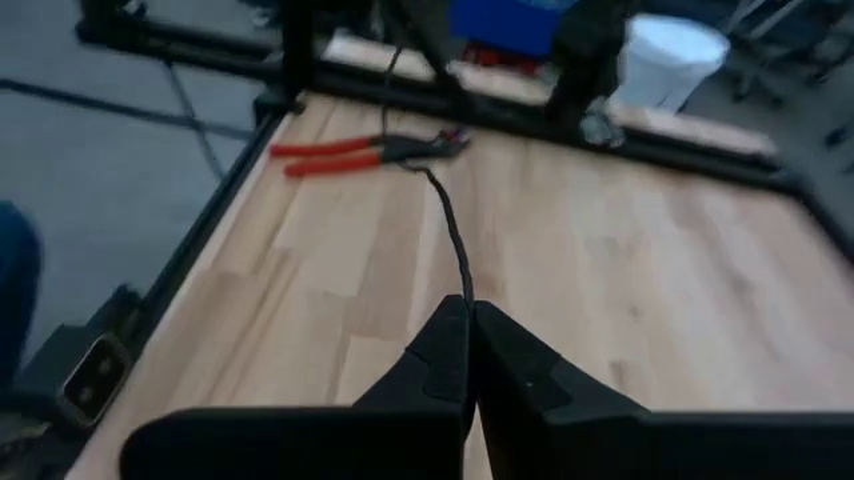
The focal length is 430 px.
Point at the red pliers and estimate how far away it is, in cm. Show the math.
Pixel: (402, 148)
Edge pixels: (302, 159), (467, 144)
Size in pixels = sqrt((467 - 302)^2 + (159 - 144)^2) = 166 px
Actual size ≈ 20.0 cm
Distance = focal length * actual size / size in pixels = 430 * 20.0 / 166 = 51.8 cm
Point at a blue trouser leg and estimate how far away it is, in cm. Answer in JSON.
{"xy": [19, 240], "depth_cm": 52.9}
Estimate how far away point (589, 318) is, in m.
0.400
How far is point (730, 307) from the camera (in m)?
0.445
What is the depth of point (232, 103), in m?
1.798
